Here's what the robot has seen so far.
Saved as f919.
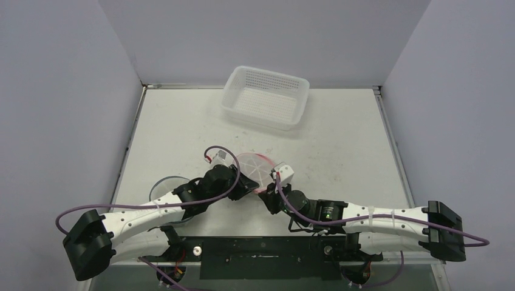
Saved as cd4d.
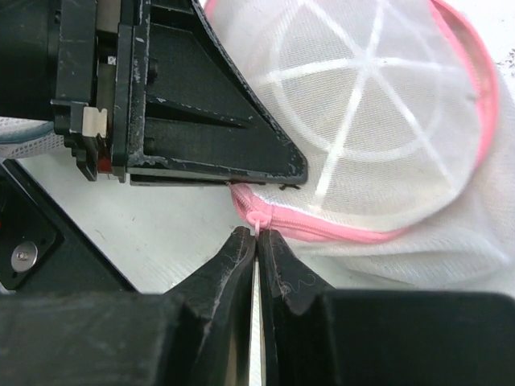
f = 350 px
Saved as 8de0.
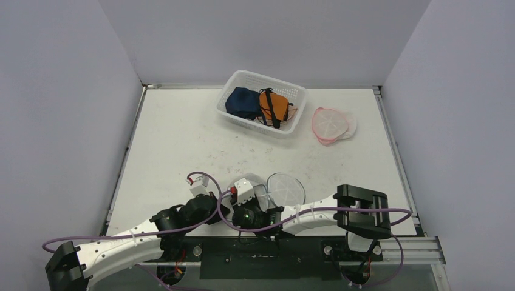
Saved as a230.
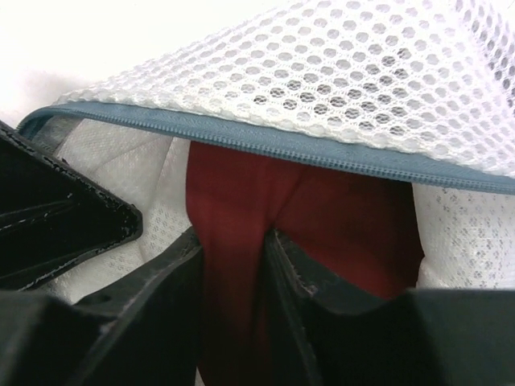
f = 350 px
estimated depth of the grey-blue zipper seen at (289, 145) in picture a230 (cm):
9
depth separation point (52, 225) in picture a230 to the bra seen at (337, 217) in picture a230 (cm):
3
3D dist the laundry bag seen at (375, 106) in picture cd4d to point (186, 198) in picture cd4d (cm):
21
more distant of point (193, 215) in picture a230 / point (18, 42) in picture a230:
point (18, 42) in picture a230
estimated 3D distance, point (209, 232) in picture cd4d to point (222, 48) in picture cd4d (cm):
19
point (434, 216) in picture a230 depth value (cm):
13
